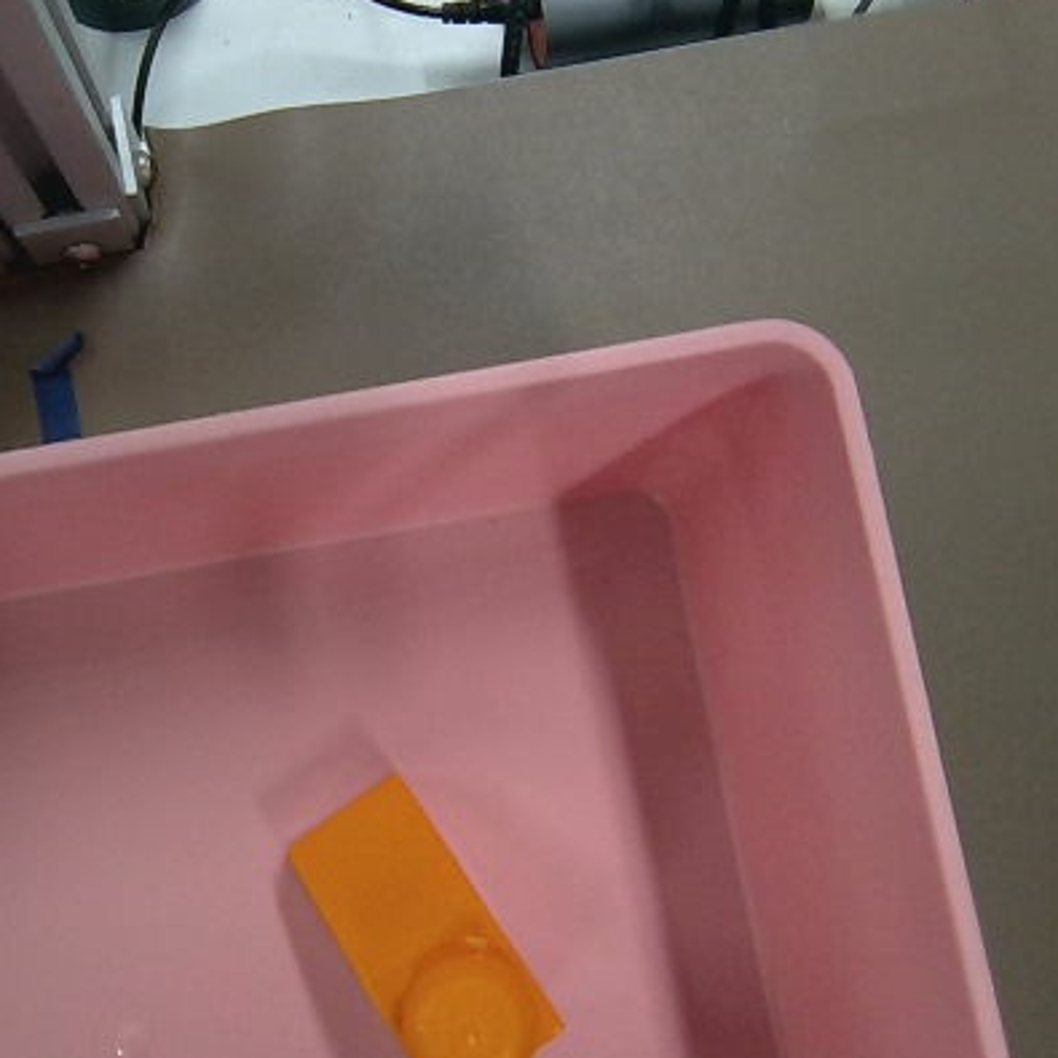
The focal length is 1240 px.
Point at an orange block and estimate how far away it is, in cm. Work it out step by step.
Position in the image: (419, 936)
Edges: (365, 985), (486, 906)
Apparent size = √((486 - 365)² + (985 - 906)²) = 145 px
Physical size ≈ 3.1 cm
Depth = focal length · physical size / apparent size = 1240 · 3.1 / 145 = 26.5 cm
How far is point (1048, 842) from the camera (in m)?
0.30
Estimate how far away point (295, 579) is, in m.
0.31
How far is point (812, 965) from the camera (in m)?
0.27
